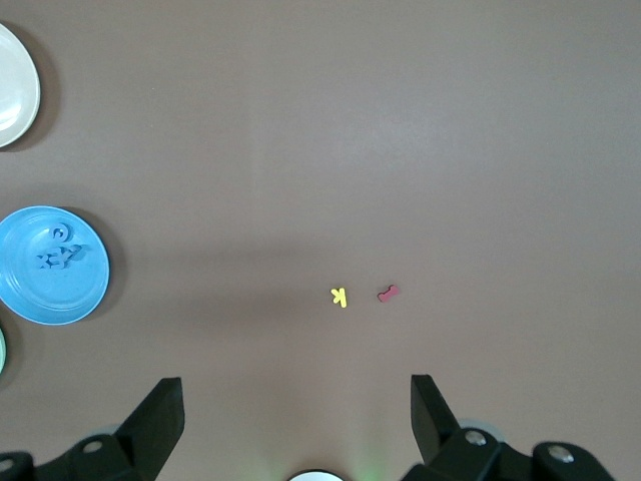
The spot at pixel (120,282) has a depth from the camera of 65.5 cm.
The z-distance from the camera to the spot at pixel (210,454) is 70.5 cm.
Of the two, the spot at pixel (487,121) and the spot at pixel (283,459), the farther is the spot at pixel (283,459).
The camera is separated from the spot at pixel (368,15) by 58.5 cm.
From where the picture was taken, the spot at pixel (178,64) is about 59.8 cm away.
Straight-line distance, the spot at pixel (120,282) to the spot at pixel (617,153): 84.2 cm.
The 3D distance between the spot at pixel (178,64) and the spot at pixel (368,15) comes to 30.1 cm.
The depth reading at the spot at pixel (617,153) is 61.4 cm.
